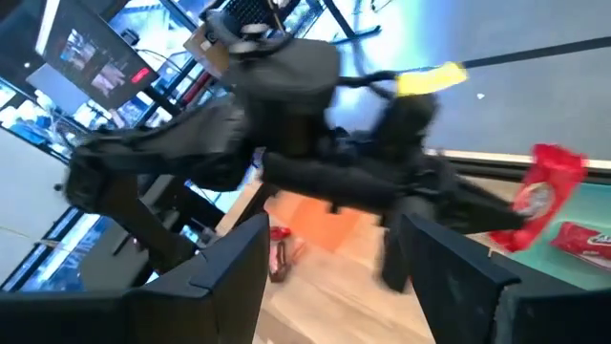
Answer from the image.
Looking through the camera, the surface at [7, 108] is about 95 in away.
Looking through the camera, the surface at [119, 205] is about 17 in away.
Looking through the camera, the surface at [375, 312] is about 17 in away.
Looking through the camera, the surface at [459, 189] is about 9 in away.
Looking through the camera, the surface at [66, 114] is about 103 in away.
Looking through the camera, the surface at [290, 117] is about 8 in away.
